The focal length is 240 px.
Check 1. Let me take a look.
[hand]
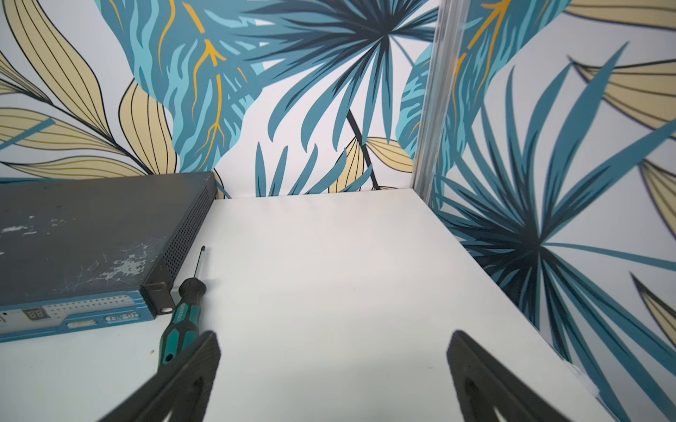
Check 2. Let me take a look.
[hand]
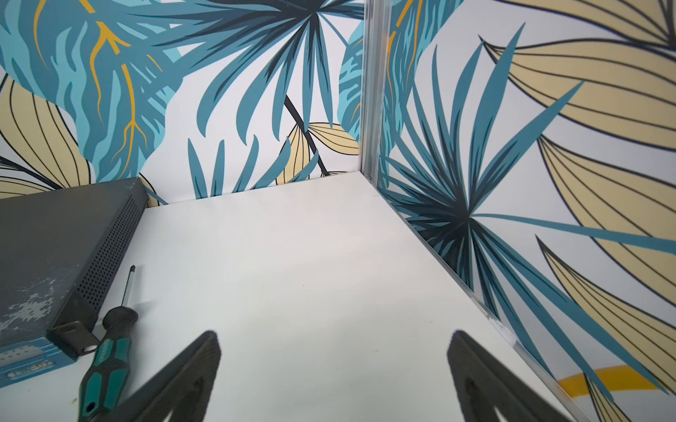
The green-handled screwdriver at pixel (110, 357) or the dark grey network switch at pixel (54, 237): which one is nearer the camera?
green-handled screwdriver
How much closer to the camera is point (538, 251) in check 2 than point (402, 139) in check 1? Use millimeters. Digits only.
268
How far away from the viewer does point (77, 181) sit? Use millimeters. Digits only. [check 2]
399
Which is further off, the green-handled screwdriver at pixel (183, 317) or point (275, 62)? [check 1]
point (275, 62)
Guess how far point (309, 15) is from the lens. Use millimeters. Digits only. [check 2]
393
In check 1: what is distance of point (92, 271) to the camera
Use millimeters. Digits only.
251
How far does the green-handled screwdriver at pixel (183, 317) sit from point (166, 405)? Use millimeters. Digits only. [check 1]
192
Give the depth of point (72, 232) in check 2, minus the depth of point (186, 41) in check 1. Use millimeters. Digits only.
-83
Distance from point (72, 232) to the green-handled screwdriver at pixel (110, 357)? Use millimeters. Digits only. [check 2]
197
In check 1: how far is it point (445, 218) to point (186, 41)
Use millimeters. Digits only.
550
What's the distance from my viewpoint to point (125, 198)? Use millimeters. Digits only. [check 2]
367
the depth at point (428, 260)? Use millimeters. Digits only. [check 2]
317
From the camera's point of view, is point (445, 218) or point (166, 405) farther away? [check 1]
point (445, 218)
